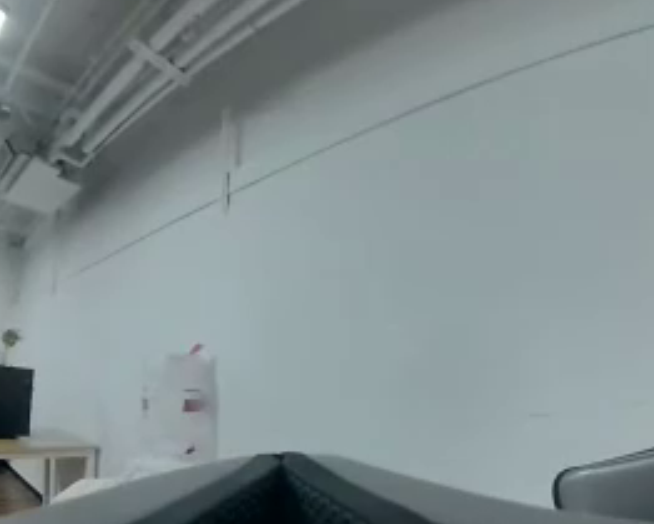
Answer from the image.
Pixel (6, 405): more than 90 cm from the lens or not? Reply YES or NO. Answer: YES.
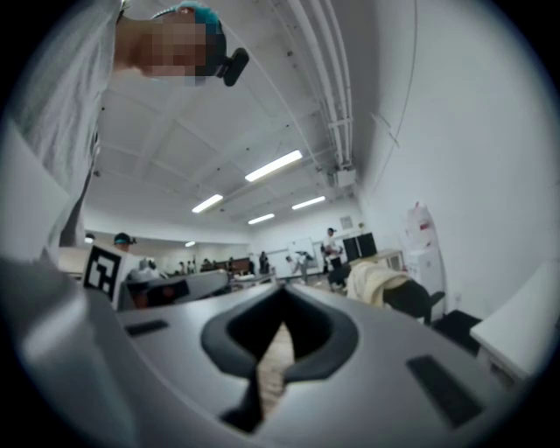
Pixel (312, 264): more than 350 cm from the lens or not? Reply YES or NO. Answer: YES.
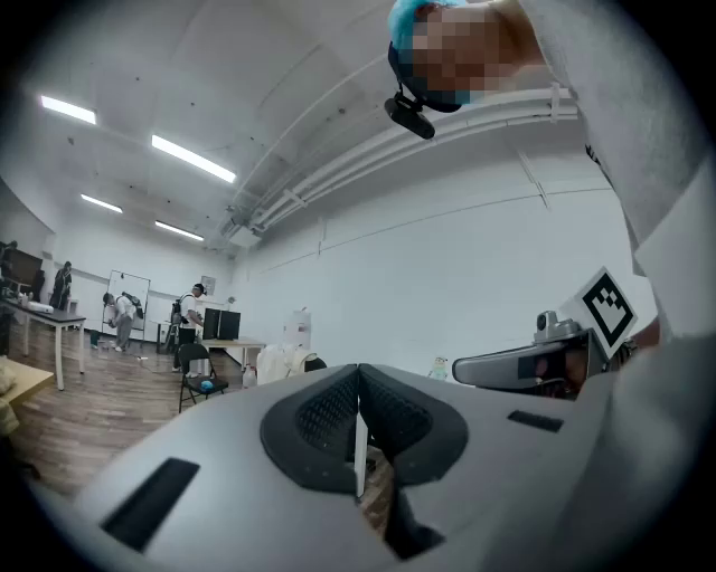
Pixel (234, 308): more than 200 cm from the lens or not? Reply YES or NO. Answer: YES.
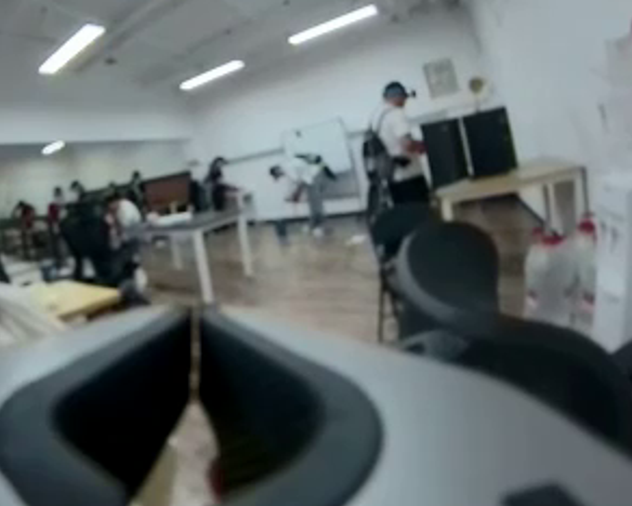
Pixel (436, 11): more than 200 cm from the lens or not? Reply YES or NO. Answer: YES.
